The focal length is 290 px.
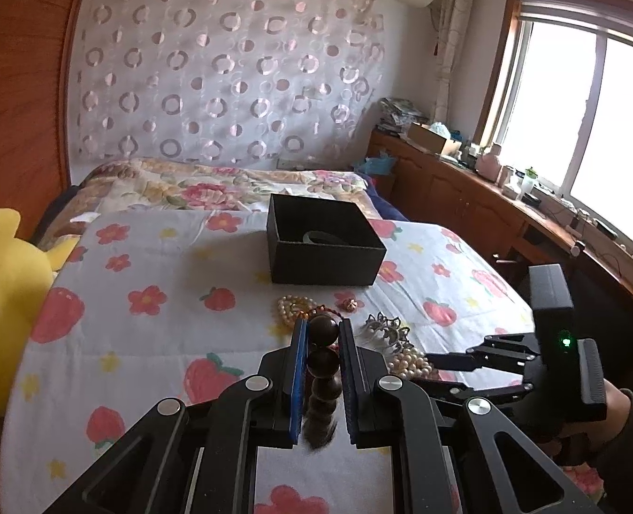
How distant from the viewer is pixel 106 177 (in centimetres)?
96.4

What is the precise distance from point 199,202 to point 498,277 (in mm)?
981

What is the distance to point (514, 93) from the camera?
147.6cm

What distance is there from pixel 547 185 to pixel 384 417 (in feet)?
6.627

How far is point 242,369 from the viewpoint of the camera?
0.741 feet

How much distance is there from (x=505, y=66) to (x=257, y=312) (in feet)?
7.542

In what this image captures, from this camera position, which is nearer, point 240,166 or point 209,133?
point 209,133

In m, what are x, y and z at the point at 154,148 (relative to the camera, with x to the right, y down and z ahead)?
(-1.170, -0.775, 1.732)

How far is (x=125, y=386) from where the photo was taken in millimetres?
178

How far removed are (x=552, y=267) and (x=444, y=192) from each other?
163.6cm

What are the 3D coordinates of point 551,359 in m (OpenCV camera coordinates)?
(0.144, 0.064, 0.126)

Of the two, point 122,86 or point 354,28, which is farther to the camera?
point 354,28

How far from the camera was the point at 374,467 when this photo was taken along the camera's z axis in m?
0.171

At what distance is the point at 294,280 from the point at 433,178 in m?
1.659

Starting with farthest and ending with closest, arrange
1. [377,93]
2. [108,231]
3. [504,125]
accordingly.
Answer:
[377,93], [504,125], [108,231]

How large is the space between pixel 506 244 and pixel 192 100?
2129 millimetres

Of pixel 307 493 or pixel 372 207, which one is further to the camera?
pixel 372 207

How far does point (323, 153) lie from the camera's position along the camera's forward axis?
220.3cm

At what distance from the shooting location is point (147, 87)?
4.779 ft

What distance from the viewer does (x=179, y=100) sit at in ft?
5.280

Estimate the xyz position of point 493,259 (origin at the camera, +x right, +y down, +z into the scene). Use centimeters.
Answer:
(70.9, 0.9, 100.5)

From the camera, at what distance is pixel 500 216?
1.275 meters

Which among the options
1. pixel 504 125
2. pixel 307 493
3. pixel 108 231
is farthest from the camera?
pixel 504 125
